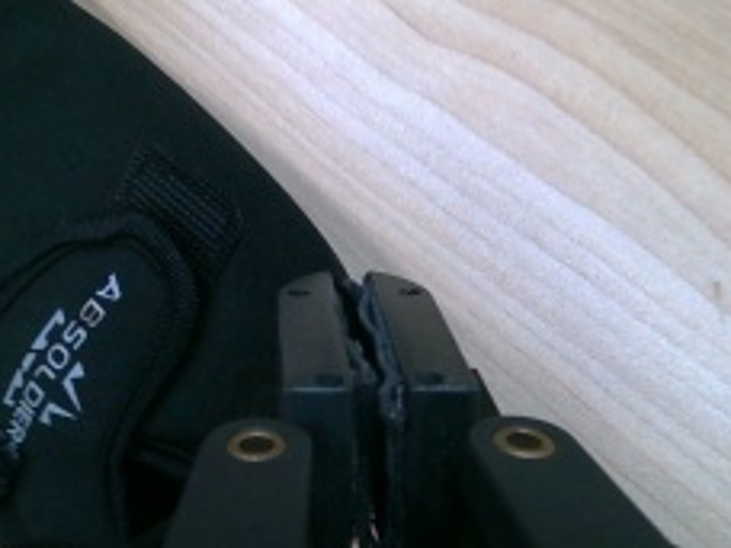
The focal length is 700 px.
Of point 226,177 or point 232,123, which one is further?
point 232,123

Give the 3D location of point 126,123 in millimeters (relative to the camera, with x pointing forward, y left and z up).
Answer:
(162, 57, 36)

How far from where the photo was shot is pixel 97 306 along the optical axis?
5.57 inches

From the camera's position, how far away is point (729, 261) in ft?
0.564

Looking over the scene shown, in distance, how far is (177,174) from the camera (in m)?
0.159

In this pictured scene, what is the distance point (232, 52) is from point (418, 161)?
6.0cm

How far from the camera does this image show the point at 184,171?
0.524 feet

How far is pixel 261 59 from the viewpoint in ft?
0.615

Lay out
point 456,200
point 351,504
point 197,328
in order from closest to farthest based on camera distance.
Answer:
1. point 351,504
2. point 197,328
3. point 456,200

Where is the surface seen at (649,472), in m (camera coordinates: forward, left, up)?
(0.157, -0.061, -0.043)

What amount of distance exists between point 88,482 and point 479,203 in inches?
4.33

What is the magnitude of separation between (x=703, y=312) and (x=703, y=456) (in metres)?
0.033

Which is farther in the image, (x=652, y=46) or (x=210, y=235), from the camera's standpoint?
(x=652, y=46)

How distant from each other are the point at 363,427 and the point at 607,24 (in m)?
0.150

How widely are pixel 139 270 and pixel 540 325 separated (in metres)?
0.092

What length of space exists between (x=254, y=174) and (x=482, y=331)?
0.065 meters

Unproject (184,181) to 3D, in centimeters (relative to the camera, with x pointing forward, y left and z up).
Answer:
(15.9, 4.2, 2.2)

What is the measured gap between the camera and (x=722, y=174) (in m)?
0.179

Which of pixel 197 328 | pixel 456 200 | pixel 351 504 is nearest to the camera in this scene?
pixel 351 504

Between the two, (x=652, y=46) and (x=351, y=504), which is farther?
(x=652, y=46)

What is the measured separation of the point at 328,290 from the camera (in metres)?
0.109

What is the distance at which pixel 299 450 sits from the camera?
0.225 feet

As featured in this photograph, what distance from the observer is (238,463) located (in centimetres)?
6.6
